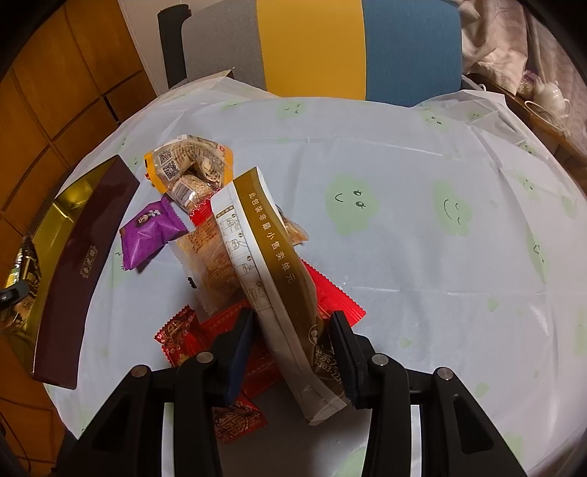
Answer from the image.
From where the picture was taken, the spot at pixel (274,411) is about 10.9 centimeters away.
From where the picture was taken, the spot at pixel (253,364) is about 11.3 centimeters away.
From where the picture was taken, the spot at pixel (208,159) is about 18.6 centimeters away.
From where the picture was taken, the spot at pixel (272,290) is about 11.8 centimeters away.
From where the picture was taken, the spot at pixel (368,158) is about 20.6 centimeters away.
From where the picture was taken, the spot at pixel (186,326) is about 11.9 centimeters away.
